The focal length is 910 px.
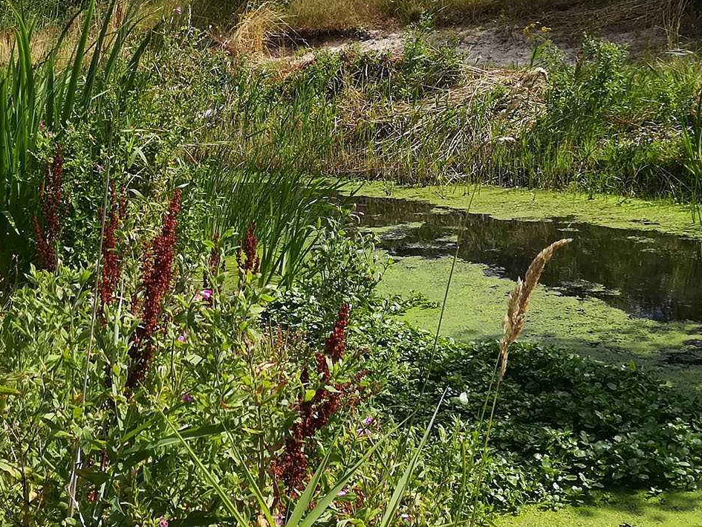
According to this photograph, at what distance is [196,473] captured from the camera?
4.64 ft

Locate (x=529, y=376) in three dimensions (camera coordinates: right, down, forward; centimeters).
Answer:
(67, 42, 347)

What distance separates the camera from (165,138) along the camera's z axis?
139 inches

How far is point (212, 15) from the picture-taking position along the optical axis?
47.0ft

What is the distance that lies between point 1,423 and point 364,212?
18.1 ft

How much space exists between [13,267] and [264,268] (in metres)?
1.26

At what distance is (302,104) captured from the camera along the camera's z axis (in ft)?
25.2

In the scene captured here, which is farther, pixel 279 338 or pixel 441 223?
pixel 441 223

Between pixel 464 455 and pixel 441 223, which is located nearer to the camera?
pixel 464 455

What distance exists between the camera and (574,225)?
249 inches

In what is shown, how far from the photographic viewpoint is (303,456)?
152cm

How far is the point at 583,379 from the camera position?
3.40 metres

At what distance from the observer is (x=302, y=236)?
171 inches

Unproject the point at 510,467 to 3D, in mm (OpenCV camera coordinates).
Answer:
(483, 622, 2803)

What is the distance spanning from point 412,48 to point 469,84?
0.70m

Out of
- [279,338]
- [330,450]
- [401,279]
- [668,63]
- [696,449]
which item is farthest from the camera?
[668,63]

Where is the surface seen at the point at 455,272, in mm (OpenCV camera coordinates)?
(560, 49, 4996)

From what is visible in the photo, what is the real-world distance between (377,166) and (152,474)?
23.7 feet

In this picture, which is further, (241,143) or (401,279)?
(241,143)

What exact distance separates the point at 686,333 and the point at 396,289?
1383 millimetres

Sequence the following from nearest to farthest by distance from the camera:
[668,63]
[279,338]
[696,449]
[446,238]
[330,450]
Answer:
[330,450]
[696,449]
[279,338]
[446,238]
[668,63]

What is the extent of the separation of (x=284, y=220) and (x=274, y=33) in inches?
327

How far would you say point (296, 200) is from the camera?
4716mm
